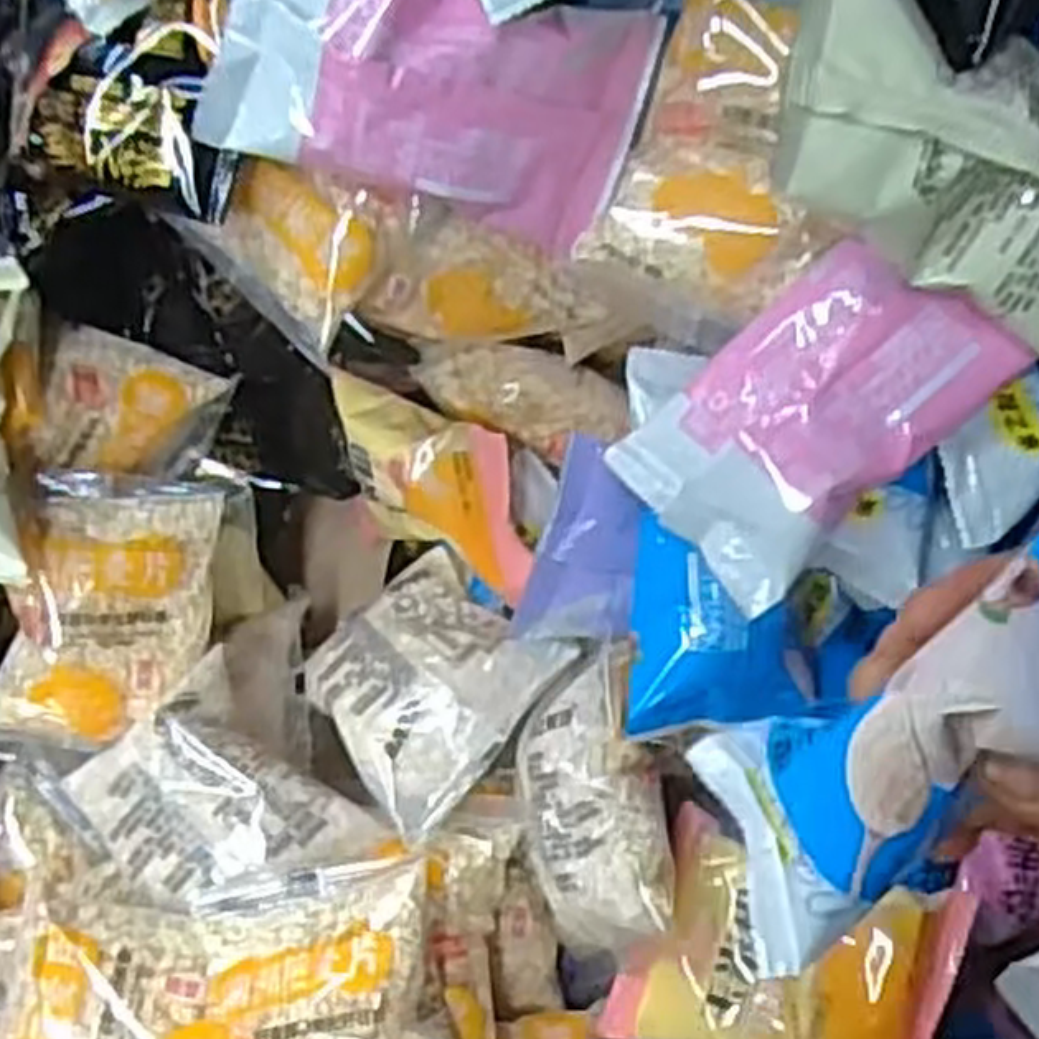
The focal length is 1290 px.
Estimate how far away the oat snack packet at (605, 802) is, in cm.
40.7
